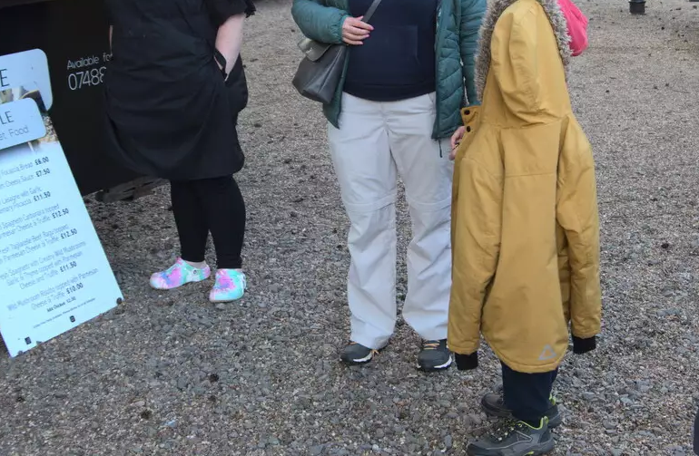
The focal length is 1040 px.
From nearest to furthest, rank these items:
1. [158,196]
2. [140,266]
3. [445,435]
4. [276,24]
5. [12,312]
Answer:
[445,435] < [12,312] < [140,266] < [158,196] < [276,24]

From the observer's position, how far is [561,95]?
295cm

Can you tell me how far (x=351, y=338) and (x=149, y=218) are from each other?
2237mm

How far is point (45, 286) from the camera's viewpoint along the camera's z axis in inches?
180

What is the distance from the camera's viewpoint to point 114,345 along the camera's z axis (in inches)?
174

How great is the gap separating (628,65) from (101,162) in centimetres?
628

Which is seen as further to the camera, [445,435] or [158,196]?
[158,196]

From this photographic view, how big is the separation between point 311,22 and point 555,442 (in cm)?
168

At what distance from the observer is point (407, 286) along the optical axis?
4.42 m

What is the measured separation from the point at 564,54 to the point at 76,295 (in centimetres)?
260

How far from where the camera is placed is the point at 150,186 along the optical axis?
5.77 m

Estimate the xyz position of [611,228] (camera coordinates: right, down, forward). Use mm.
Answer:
(1434, 0, 5604)

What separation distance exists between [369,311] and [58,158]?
5.54 ft

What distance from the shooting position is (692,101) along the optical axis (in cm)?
843

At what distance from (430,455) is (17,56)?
103 inches

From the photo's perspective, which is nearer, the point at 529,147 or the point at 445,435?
the point at 529,147

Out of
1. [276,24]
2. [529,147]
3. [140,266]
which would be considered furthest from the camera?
[276,24]

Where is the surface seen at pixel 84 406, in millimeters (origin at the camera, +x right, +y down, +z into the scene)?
(-977, 661, 3944)

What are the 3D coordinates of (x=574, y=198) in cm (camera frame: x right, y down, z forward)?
(64, -9, 294)

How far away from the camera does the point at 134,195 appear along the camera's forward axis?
5.72 meters

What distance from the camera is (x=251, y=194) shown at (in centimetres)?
641

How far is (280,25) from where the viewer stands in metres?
13.4

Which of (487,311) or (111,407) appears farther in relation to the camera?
(111,407)
